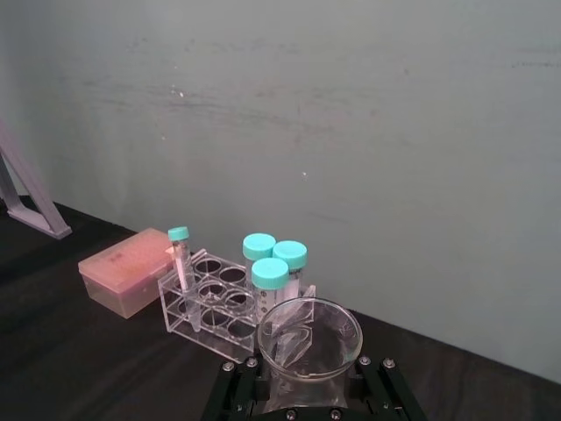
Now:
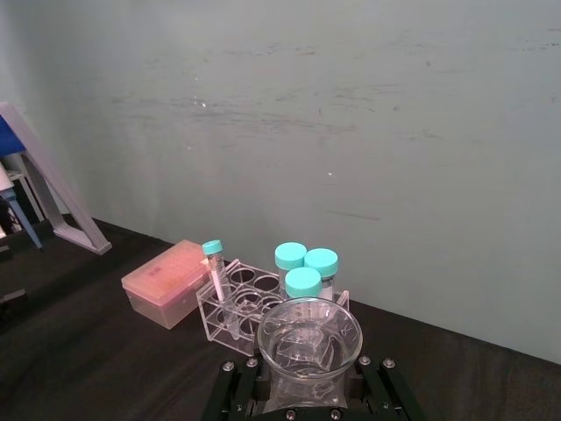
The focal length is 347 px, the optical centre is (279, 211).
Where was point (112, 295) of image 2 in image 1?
[67, 280]
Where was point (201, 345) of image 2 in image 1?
[159, 335]
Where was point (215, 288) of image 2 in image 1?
[178, 277]
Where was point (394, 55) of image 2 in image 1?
[374, 60]
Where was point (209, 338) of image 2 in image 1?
[169, 329]
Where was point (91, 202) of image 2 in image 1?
[54, 187]
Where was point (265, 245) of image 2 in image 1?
[232, 239]
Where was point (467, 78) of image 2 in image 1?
[442, 88]
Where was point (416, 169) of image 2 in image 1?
[389, 174]
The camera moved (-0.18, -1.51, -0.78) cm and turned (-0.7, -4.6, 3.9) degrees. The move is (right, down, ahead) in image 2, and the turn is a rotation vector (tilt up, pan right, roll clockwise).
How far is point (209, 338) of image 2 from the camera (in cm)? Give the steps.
Same point in image 1: (169, 329)
Lens distortion: small
With the camera's turn undone = (169, 329) rotated by (0.7, 4.6, -3.9) degrees = (207, 328)
Parallax in y = 328 − 338 = -10 px
Pixels from centre = 328 − 211 = 117 px
Depth = (focal length × move down − pixels from centre × move ahead) / parallax = (347 × (-1.51) − 117 × (-0.78)) / (-10) = (-523.97 − (-91.26)) / (-10) = -432.71 / (-10) = 43.3 cm
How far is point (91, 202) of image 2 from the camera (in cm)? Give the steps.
Same point in image 1: (54, 187)
Lens distortion: small
With the camera's turn undone = (54, 187) rotated by (0.7, 4.6, -3.9) degrees = (90, 198)
Parallax in y = 198 − 202 = -4 px, too small to triangulate
Depth by eye ≈ 138.1 cm
